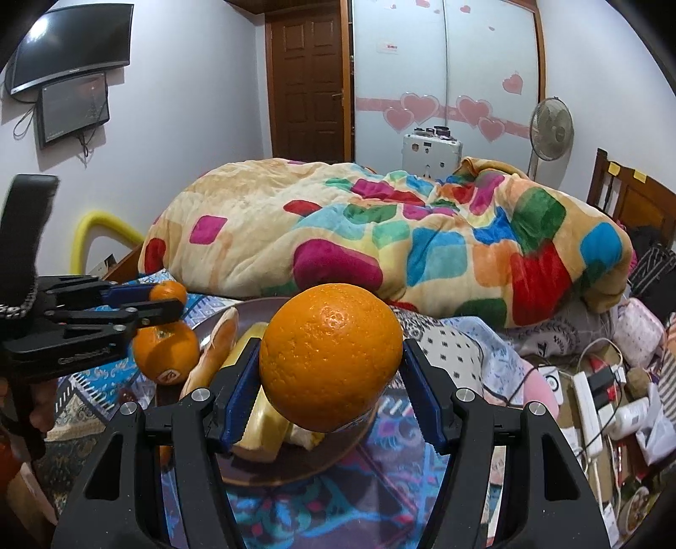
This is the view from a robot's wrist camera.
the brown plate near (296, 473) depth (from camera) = 13.0 cm.
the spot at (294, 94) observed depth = 210.6 cm.
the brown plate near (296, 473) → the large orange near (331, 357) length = 10.8 cm.
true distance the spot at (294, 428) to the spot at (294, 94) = 277.2 cm.
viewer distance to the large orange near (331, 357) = 8.4 cm.
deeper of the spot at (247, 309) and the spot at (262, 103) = The spot at (262, 103).
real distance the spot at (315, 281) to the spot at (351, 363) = 34.6 cm.
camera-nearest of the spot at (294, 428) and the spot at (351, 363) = The spot at (351, 363).
